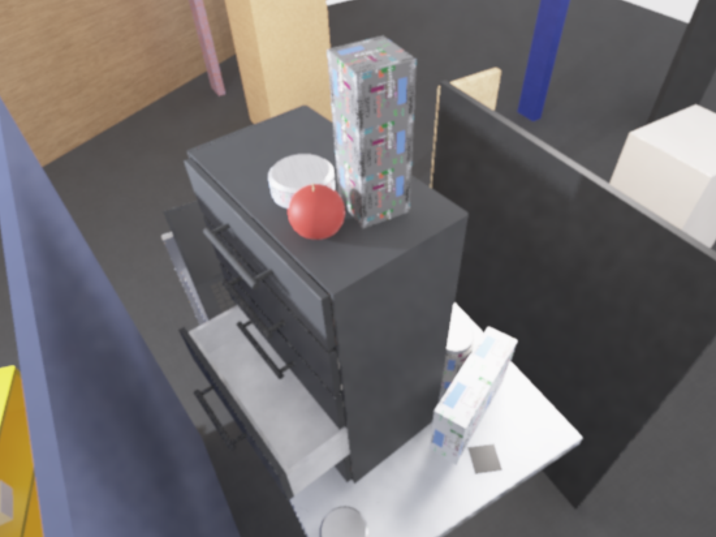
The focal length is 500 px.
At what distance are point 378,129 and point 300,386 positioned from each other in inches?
22.80

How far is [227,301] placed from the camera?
126.3 centimetres

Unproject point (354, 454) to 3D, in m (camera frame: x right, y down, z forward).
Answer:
(-0.006, 0.320, 0.857)

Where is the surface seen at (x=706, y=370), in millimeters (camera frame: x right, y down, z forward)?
(1436, 422, 2038)

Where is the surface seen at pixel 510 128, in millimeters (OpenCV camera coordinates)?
(383, -351, 1266)

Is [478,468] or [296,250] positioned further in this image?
[478,468]

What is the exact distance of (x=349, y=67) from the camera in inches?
19.78

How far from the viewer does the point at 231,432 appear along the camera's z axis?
1.934 metres

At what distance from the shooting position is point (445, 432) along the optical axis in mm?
899

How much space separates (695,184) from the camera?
1.935 metres

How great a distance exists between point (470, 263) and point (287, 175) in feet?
3.696

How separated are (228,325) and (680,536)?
1638mm

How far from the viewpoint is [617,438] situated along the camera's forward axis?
134.9cm

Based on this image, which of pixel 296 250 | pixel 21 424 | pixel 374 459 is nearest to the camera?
pixel 296 250

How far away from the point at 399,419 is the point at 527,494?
1106 millimetres

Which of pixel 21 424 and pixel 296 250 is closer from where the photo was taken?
pixel 296 250

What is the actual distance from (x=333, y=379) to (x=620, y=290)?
2.610 ft

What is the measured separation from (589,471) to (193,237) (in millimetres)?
1353

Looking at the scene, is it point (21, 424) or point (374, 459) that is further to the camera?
point (21, 424)

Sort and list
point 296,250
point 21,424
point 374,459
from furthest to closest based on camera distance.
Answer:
point 21,424, point 374,459, point 296,250

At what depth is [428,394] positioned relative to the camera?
91.9 cm

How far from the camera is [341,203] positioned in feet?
1.959

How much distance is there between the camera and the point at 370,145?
1.812 feet
